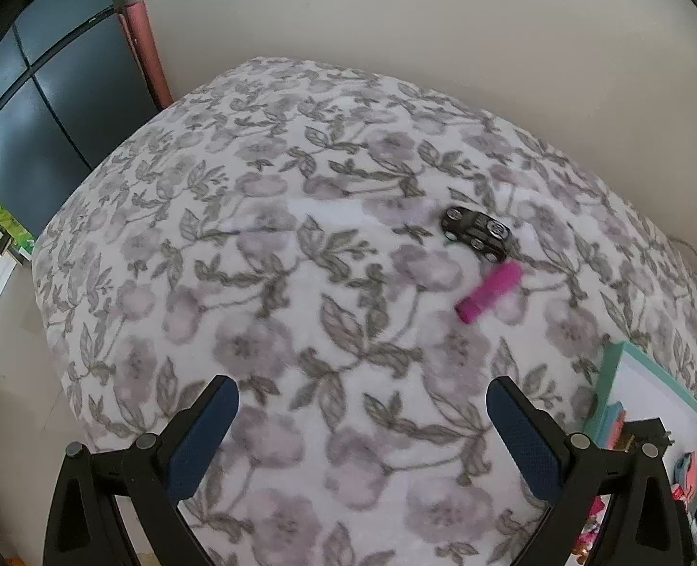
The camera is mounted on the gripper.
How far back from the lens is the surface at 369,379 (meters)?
0.216 m.
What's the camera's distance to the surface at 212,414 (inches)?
3.4 in.
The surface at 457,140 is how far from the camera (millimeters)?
342 mm.
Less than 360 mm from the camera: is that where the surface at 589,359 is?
Yes.
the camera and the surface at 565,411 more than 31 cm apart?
No.
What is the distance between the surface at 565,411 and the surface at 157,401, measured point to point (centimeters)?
36.2 cm.
